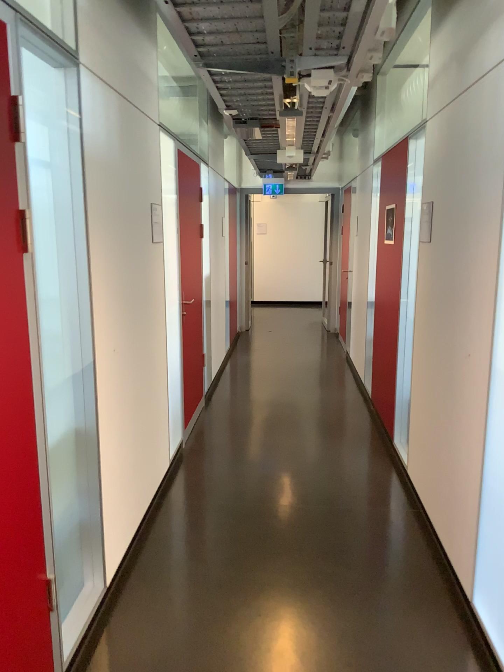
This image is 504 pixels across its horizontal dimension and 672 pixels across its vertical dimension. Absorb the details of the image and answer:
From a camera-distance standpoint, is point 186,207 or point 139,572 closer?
point 139,572

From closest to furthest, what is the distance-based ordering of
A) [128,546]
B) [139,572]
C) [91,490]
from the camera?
1. [91,490]
2. [139,572]
3. [128,546]

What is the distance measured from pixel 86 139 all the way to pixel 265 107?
1.71m

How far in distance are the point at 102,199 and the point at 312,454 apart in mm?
2456

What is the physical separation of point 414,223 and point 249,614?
88.5 inches

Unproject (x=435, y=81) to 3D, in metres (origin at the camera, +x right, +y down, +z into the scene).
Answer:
(0.92, -1.23, 2.77)

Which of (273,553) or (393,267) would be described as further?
(393,267)

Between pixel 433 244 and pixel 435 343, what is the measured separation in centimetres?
52

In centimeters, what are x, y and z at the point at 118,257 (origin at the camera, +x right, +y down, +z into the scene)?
(-61, -33, 254)

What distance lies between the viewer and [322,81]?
2752 mm

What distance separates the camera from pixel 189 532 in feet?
9.57

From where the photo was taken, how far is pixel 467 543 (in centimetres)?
219

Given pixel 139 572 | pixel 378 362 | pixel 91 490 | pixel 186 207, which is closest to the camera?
pixel 91 490

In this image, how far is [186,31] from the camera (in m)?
2.12

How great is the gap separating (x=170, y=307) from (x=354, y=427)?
192cm

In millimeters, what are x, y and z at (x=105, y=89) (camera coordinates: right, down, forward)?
(-585, -960, 2230)

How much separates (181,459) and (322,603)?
167 cm

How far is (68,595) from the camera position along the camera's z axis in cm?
197

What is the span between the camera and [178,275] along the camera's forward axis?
3.90 m

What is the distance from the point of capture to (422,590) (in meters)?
2.45

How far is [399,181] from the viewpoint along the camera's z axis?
3939 millimetres

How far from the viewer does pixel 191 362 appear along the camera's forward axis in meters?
4.37
